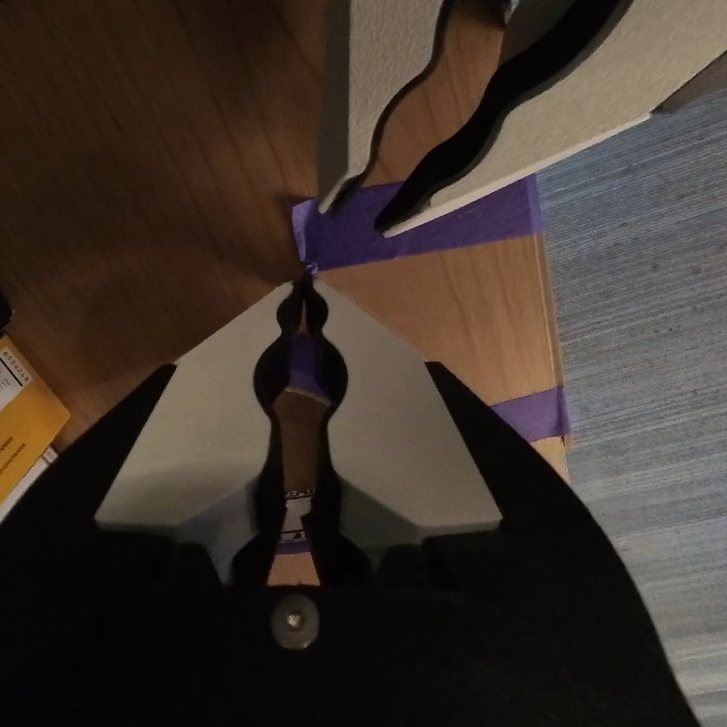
checking depth order, the point at <218, 442> or the point at <662, 194> nearer the camera?
The point at <218, 442>.
Along the viewing direction, how far away is the point at <423, 404>?
88 mm.
What distance is the point at <316, 718> from the camera at?
47 mm.
Say which is nearer to the lens: the point at <276, 545> or the point at <386, 169>.
The point at <386, 169>.
how about the point at <421, 164>, is it farther than 47 mm from the camera
(yes/no)
Yes.
